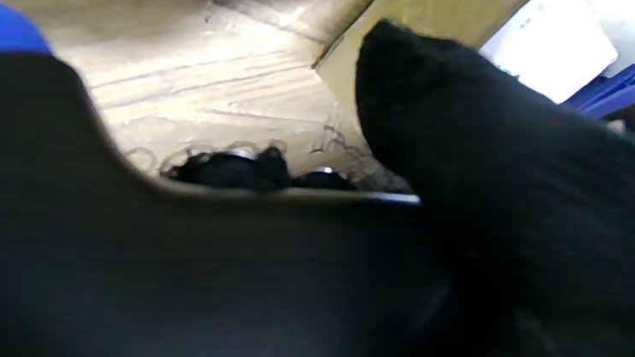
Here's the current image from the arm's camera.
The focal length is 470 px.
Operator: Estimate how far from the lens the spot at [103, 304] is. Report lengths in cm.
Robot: 6
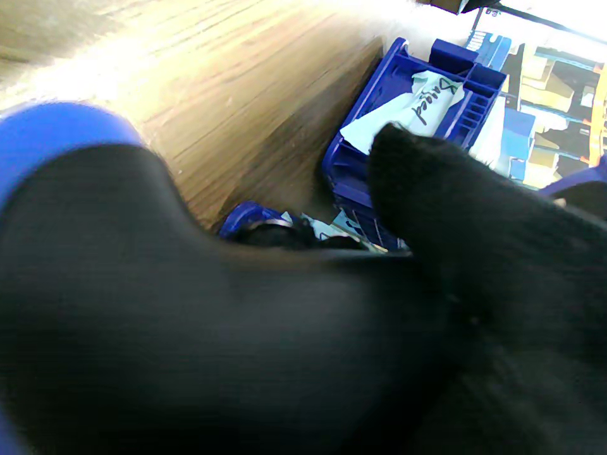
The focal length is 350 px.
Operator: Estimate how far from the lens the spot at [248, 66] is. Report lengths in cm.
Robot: 23
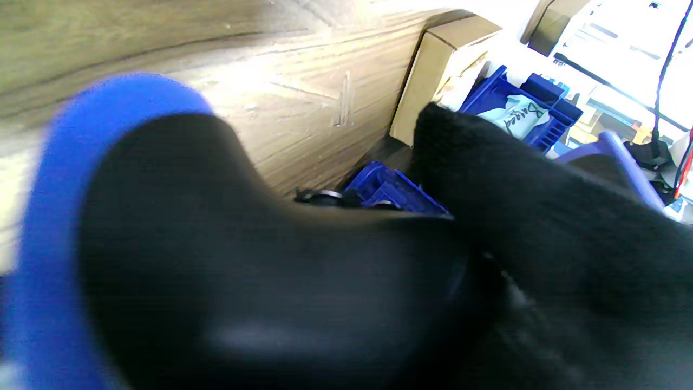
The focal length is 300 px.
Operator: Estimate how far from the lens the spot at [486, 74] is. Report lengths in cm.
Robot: 45
